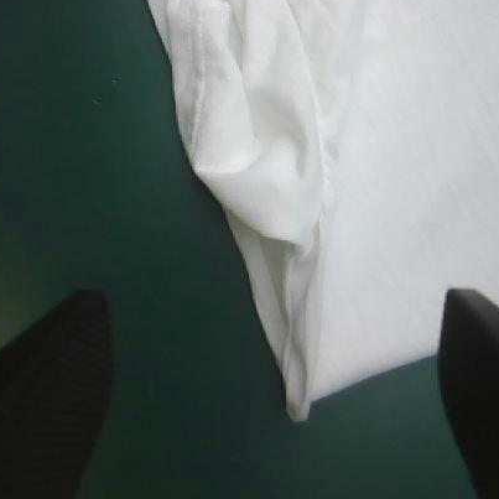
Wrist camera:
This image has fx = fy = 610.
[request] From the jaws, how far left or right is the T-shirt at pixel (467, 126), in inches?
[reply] Right 3.8 inches.
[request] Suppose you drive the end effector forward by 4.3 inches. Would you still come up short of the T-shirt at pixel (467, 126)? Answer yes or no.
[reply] Yes.
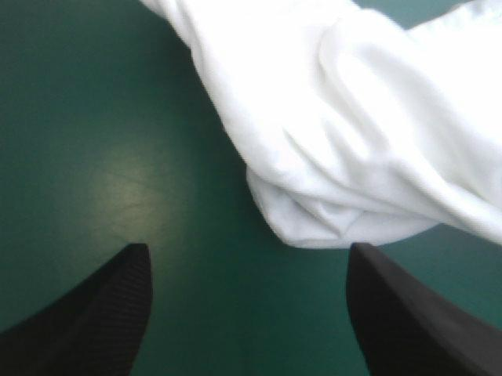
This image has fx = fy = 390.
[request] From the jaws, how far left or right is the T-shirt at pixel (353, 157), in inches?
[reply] Right 1.3 inches.
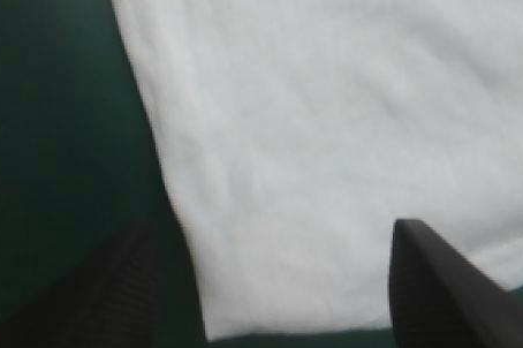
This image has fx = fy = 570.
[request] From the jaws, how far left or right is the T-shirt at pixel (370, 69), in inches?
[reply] Right 1.3 inches.
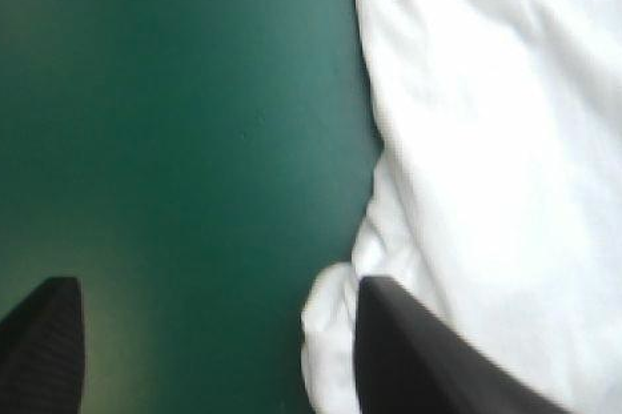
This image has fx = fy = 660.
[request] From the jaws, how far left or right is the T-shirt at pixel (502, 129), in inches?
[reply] Right 5.3 inches.
